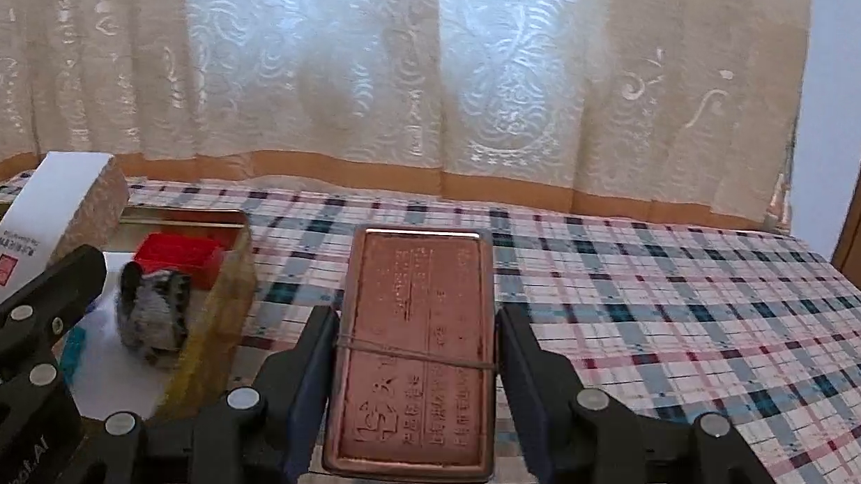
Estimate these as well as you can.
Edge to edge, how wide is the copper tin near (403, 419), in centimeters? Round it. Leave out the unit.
4
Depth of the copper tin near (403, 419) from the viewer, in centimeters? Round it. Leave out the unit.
9
